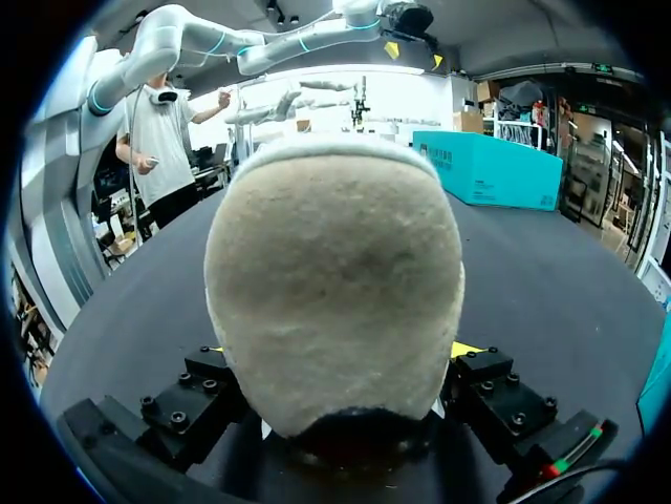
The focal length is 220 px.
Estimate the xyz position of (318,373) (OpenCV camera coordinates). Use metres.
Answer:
(-0.008, 0.027, 0.047)

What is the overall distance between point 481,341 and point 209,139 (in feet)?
13.07

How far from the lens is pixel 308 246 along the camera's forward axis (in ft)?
0.14

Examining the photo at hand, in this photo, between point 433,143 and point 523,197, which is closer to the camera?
point 523,197

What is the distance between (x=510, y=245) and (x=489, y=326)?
0.16 metres

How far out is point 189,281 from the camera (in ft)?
0.64

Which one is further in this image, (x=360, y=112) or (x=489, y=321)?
(x=360, y=112)

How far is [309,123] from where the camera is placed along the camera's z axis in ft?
11.60

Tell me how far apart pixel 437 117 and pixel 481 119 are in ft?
6.11

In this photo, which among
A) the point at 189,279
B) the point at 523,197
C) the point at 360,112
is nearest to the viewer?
the point at 189,279

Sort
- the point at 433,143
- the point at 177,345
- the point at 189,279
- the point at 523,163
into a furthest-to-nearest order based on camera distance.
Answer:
1. the point at 433,143
2. the point at 523,163
3. the point at 189,279
4. the point at 177,345

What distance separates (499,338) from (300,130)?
174.65 inches

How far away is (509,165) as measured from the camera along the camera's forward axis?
0.32m

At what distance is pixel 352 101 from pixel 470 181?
1.53 meters

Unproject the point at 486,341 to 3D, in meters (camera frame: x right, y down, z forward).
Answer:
(0.094, 0.057, 0.123)

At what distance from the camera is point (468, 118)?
6.491 ft

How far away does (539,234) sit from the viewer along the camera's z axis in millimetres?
261

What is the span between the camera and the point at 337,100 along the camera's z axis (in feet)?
6.08

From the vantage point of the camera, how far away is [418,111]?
11.072 ft

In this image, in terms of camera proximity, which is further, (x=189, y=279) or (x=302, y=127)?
(x=302, y=127)

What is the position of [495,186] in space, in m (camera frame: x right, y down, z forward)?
(0.281, -0.140, 0.344)

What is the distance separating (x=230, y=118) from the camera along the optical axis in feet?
4.57

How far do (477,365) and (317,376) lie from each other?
0.06 m
